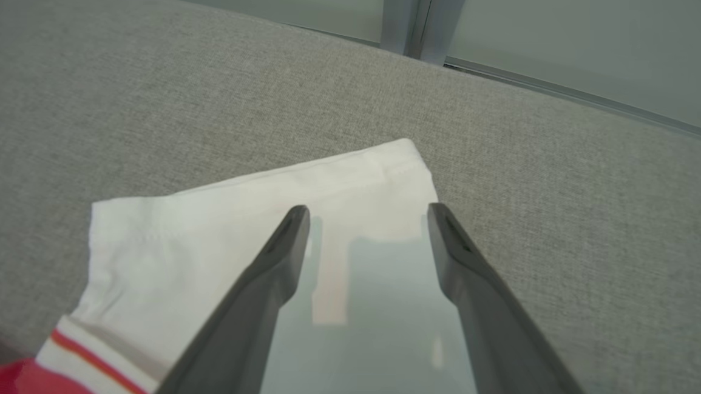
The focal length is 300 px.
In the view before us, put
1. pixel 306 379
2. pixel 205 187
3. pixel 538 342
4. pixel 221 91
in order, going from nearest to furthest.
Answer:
pixel 538 342
pixel 306 379
pixel 205 187
pixel 221 91

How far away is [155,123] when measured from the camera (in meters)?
0.154

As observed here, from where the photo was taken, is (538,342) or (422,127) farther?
(422,127)

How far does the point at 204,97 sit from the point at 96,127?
0.056 m

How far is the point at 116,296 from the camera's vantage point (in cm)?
12.7

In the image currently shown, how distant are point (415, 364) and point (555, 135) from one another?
0.141 metres

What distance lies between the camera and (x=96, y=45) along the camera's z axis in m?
0.174

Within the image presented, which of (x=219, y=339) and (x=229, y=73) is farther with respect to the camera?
(x=229, y=73)

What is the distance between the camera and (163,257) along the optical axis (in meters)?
0.133

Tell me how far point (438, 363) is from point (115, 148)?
18.1 cm

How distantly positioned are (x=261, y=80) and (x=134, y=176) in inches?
3.21

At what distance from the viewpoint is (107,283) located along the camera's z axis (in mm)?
128

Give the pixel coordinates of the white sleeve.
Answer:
(211, 233)

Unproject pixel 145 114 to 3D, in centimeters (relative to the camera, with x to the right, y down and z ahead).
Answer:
(-10.7, -4.3, 15.6)

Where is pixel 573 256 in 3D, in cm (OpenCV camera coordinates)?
(10.5, 2.8, 13.8)

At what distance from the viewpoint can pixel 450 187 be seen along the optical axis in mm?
148

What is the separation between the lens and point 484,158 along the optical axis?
0.509 ft

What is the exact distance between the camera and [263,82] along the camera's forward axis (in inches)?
6.64
